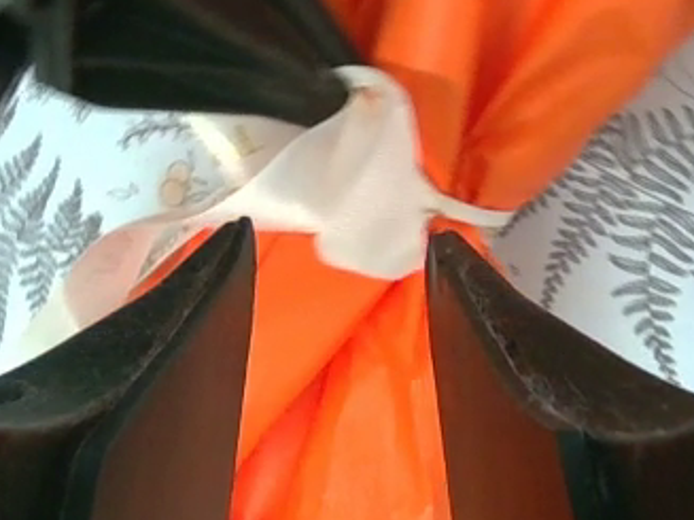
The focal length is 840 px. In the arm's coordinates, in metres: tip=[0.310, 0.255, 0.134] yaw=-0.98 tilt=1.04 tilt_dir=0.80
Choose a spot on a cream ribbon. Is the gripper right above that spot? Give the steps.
Cream ribbon: at (347, 183)
Where the gripper would land: (473, 249)
Error right in the image ≈ -0.015 m
Error up in the image ≈ 0.015 m
Image right, in the arm's axes = (cos(yaw), sin(yaw)) = (cos(-0.98), sin(-0.98)) = (0.557, -0.830)
Image up, in the arm's axes = (-sin(yaw), cos(yaw)) = (0.830, 0.557)
Move = error right · image right + error up · image up = -0.015 · (0.557, -0.830) + 0.015 · (0.830, 0.557) = (0.004, 0.021) m
Target = tip + move = (0.310, 0.255) + (0.004, 0.021) = (0.314, 0.276) m
Distance to move = √(0.004² + 0.021²) = 0.021 m
Lined up (within 0.02 m)? 0.021 ≥ 0.02, so no
